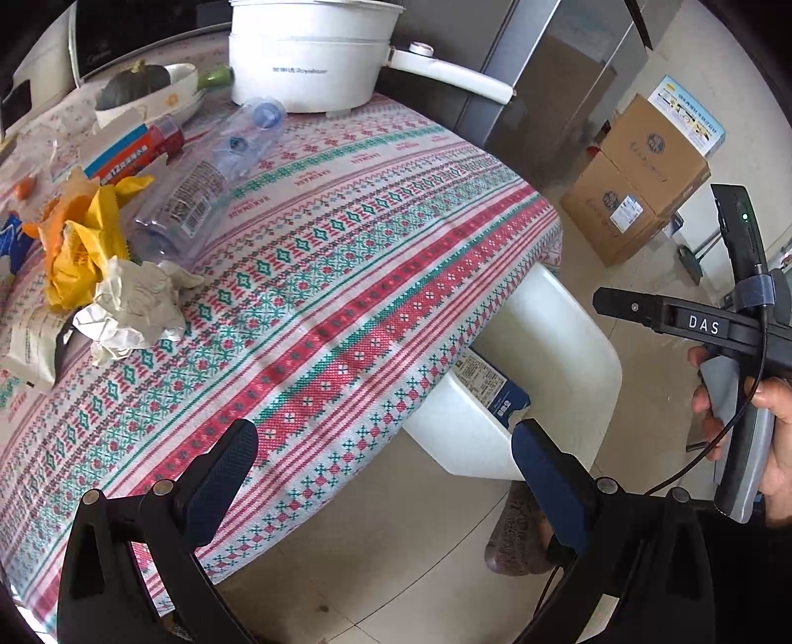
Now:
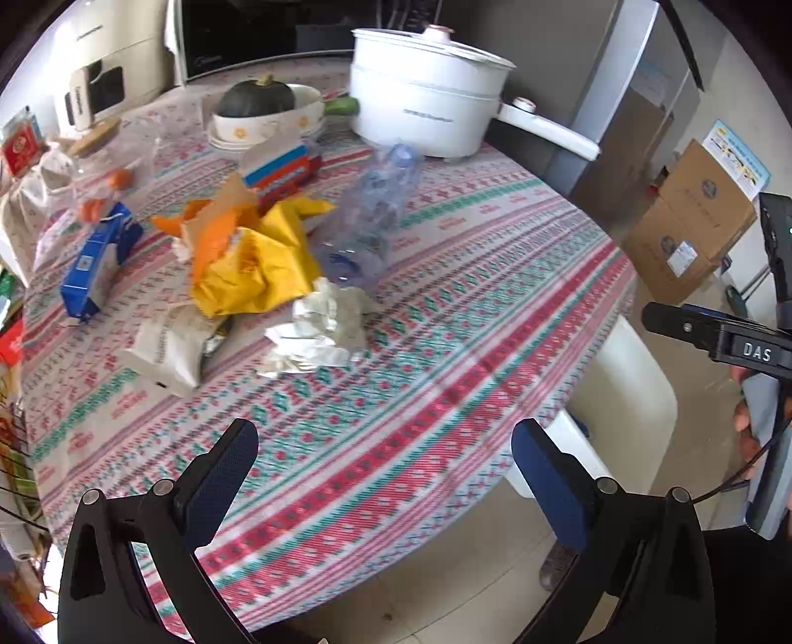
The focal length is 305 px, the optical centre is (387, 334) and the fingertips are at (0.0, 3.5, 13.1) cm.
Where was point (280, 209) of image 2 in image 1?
[99, 194]
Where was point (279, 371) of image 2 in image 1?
[109, 359]
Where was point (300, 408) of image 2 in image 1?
[127, 396]
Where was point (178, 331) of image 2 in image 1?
[37, 330]
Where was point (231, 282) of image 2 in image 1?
[72, 275]
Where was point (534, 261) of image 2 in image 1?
[412, 207]
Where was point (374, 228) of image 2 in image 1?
[187, 193]
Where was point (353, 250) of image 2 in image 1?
[155, 221]
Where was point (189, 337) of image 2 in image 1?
[44, 335]
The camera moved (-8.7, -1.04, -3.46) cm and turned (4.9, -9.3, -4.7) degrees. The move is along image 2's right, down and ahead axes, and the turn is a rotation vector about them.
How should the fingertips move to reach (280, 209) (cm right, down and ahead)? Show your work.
Same point in image 1: (99, 194)
Lens distortion: too large to triangulate
Depth by eye ≈ 18.3 cm
Right of the camera ≈ -7.2 cm
Down from the camera ≈ -8.4 cm
Offset = (right, down, depth) − fingertips = (-7.2, -8.4, 18.3) − (0.0, 3.5, 13.1) = (-7.2, -11.9, 5.2) cm
Is that point where the fingertips would close? no
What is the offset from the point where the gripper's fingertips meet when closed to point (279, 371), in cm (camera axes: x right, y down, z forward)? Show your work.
Same point in image 1: (109, 359)
Lens distortion: too large to triangulate
Depth by eye ≈ 19.4 cm
Right of the camera ≈ -7.2 cm
Down from the camera ≈ 2.5 cm
Offset = (right, down, depth) − fingertips = (-7.2, 2.5, 19.4) − (0.0, 3.5, 13.1) = (-7.2, -1.0, 6.3) cm
Is that point where the fingertips would close? no
